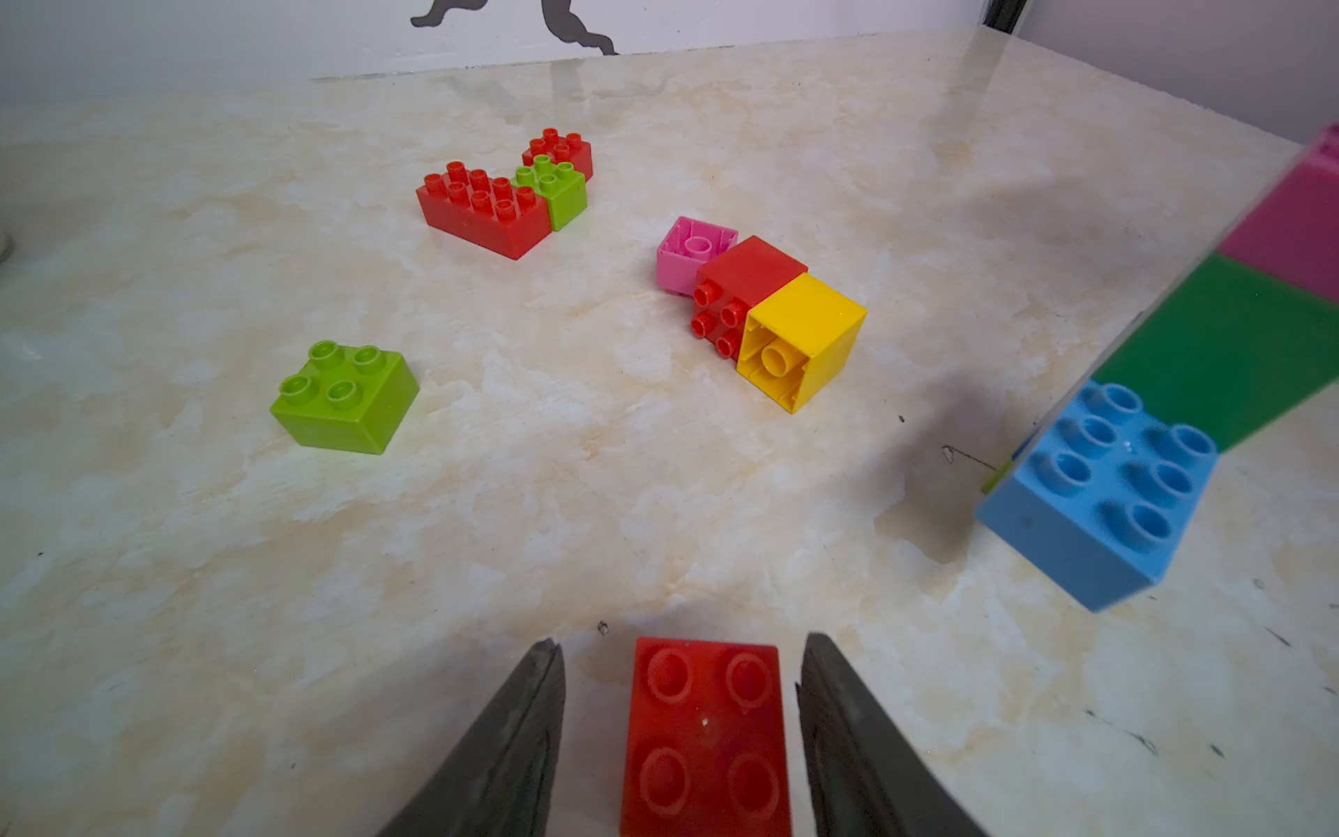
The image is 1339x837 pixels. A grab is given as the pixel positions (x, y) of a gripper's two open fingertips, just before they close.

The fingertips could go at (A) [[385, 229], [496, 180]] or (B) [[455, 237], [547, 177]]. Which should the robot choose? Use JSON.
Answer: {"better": "A", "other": "blocked"}

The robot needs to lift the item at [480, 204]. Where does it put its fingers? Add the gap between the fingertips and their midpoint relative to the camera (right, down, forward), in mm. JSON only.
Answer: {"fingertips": [[410, 204], [553, 245]], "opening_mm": 89, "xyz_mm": [-105, -90, 253]}

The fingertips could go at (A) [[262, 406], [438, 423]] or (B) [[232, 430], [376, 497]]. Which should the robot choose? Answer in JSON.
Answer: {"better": "A", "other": "slips"}

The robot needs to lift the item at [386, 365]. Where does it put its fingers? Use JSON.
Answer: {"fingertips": [[260, 400], [454, 405]]}

